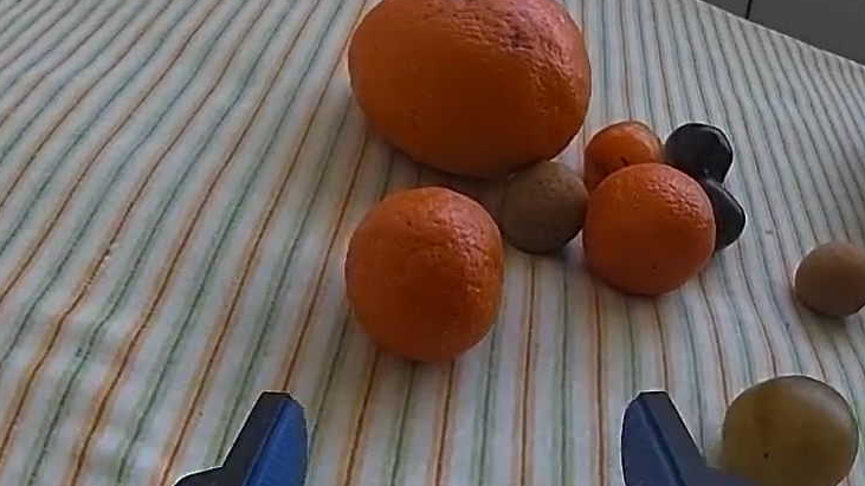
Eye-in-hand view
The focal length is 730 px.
Q1. Viewed from the camera, which direction does the small orange at (646,216) move if it trades places with the large orange at (469,66): left or right?
A1. left

Q2. To guard the small orange at (646,216) against a sideways collision with the large orange at (469,66), on which side of the small orange at (646,216) should a bumper go, right or left?
A2. left

